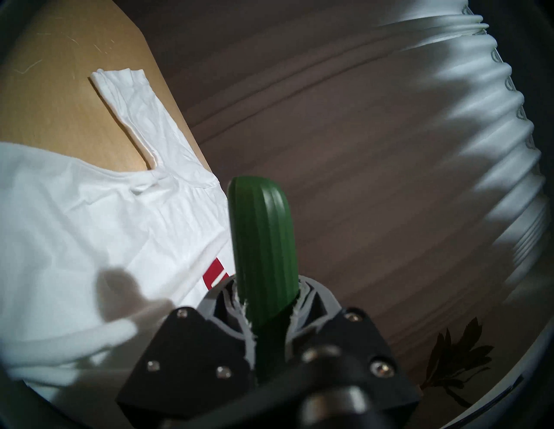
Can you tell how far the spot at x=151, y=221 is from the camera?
15.8 centimetres.
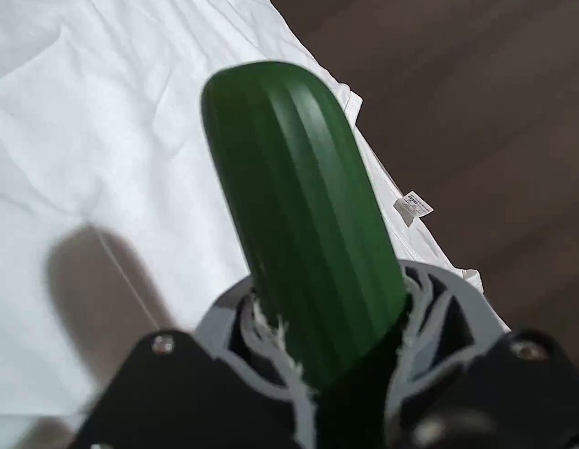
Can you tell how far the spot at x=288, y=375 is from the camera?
8.6 centimetres.
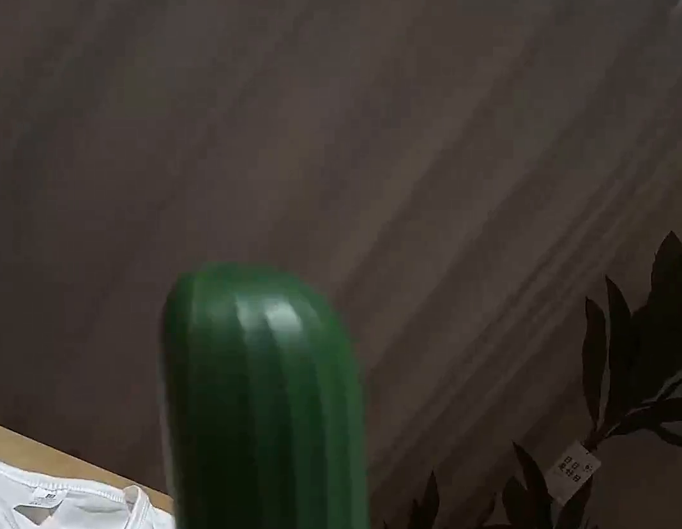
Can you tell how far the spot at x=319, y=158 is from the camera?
115.5 centimetres.
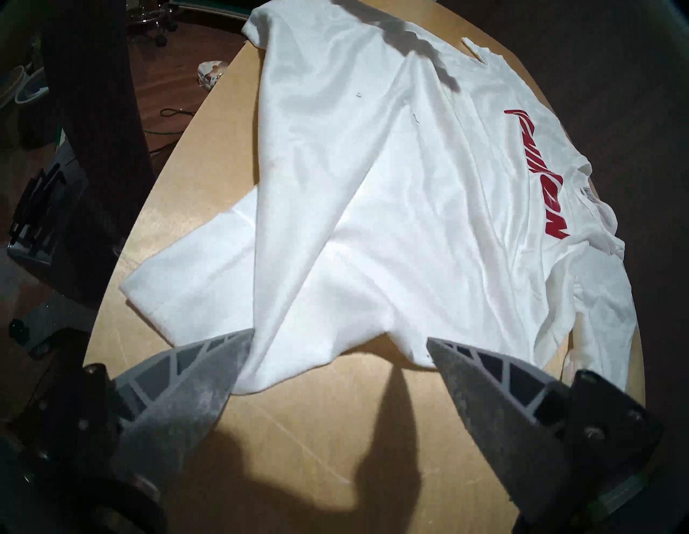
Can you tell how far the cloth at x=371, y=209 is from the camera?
16.8 centimetres.
